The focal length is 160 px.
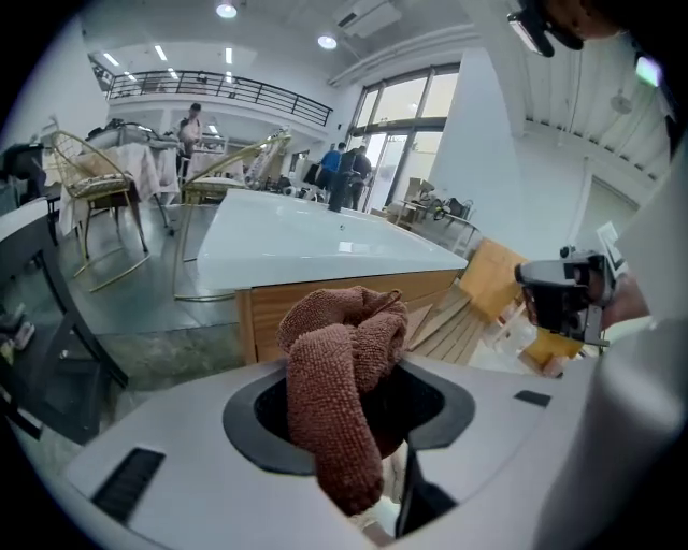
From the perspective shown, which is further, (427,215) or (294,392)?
(427,215)

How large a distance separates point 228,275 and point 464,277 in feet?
9.046

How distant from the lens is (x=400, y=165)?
3.176 m

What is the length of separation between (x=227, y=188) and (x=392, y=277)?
672mm

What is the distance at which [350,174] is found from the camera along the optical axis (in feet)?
1.395

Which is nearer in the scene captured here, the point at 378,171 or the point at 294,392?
the point at 294,392

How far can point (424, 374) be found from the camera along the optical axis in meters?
0.069

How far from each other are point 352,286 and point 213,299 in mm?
762

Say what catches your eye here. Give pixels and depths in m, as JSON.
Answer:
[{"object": "brown terry cloth", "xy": [338, 376], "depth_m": 0.064}]

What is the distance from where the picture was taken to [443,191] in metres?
2.363

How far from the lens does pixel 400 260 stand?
0.234m

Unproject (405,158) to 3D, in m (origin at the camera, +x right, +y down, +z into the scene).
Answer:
(1.343, -2.611, 3.077)

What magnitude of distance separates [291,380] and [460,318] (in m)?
1.964

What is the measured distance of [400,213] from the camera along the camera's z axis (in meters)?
2.513

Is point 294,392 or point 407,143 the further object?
point 407,143

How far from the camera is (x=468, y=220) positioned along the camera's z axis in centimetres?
170.5

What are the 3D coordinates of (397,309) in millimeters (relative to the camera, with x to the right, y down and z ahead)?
(34, 23, 103)

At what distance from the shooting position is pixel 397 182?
3.321 metres
